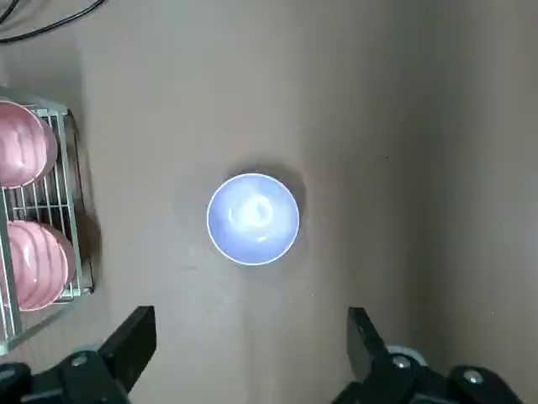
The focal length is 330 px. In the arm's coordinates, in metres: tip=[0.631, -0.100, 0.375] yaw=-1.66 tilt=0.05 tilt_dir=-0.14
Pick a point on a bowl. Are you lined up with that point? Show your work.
Bowl: at (253, 210)
Spot straight below the gripper: (268, 219)
Error right in the image ≈ -0.024 m
Error up in the image ≈ 0.015 m
Image right, in the arm's axes = (cos(yaw), sin(yaw)) = (cos(-1.66), sin(-1.66)) = (-0.089, -0.996)
Image up, in the arm's axes = (-sin(yaw), cos(yaw)) = (0.996, -0.089)
Move = error right · image right + error up · image up = -0.024 · (-0.089, -0.996) + 0.015 · (0.996, -0.089) = (0.017, 0.023) m
Target = tip + move = (0.631, -0.100) + (0.017, 0.023) = (0.648, -0.077) m
Distance to move = √(0.017² + 0.023²) = 0.029 m
Lined up (within 0.02 m)? 0.029 ≥ 0.02, so no
